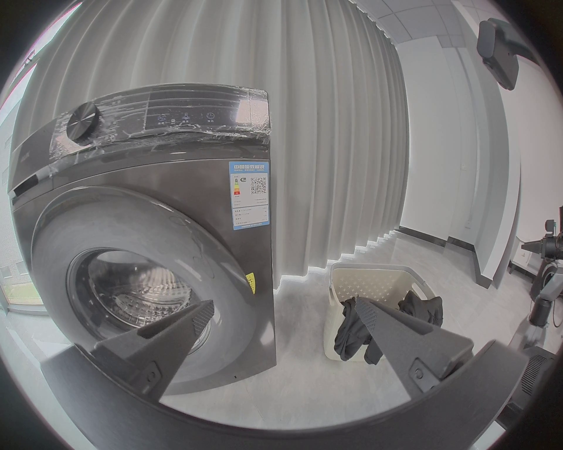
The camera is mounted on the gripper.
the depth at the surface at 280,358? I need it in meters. 0.51 m
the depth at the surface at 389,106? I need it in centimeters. 106 cm
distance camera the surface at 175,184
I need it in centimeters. 18 cm
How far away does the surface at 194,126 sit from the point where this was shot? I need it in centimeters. 16 cm
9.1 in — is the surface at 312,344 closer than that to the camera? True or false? False
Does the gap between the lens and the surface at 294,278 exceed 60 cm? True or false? True
